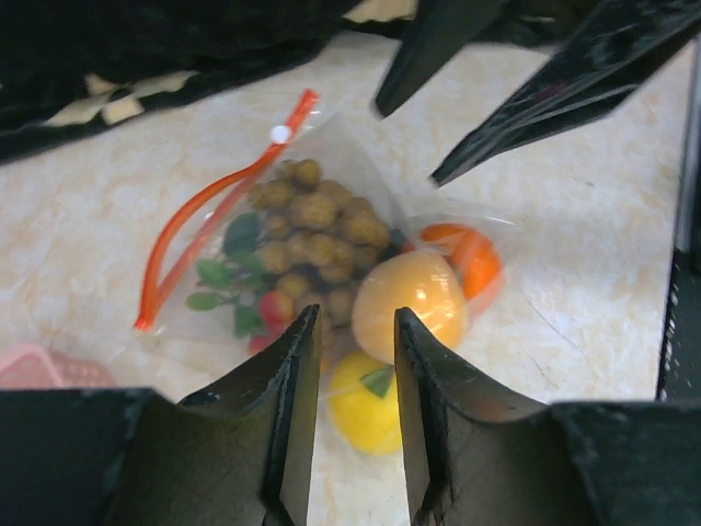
Estimate the left/right move needed to align the gripper with the pink perforated basket at [30, 366]. Report lengths in centimeters.
Answer: 24.9 left
Please tell me the depth of the pink perforated basket at [30, 366] as seen from the camera. Report lengths in centimeters. Leave out the unit.
Answer: 32.1
